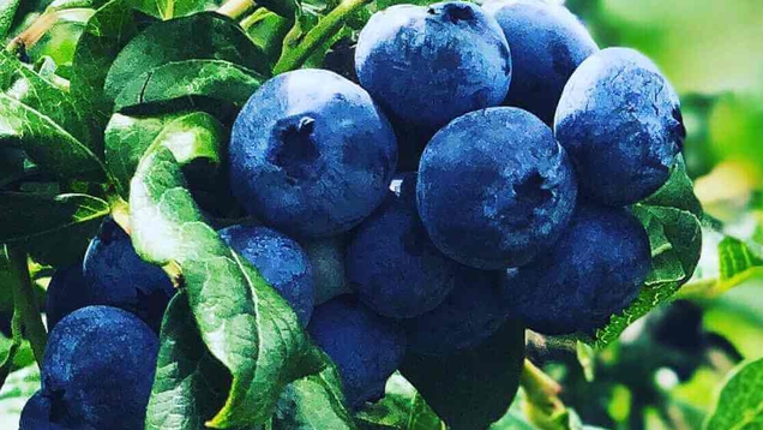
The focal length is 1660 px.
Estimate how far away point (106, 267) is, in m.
0.161
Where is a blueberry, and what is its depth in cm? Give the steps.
Position in the image: (311, 154)
Edges: (271, 79), (350, 227)
Size in the image = sqrt((350 - 271)**2 + (227 - 79)**2) = 168 px
Real size ~ 1.6 cm
Depth = focal length * real size / size in the image = 1660 * 1.6 / 168 = 15.8 cm
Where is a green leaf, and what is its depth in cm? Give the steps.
Position in the image: (216, 286)
Edges: (146, 151), (276, 399)
Size in the image = sqrt((276 - 146)**2 + (399 - 151)**2) = 280 px
Real size ~ 2.4 cm
Depth = focal length * real size / size in the image = 1660 * 2.4 / 280 = 14.2 cm
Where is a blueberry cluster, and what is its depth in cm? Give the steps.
Position in the image: (390, 215)
Edges: (20, 426), (659, 76)
Size in the image = sqrt((659 - 20)**2 + (426 - 76)**2) = 729 px
Real size ~ 7.1 cm
Depth = focal length * real size / size in the image = 1660 * 7.1 / 729 = 16.2 cm
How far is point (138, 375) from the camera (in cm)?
15.7
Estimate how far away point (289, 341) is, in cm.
14.1
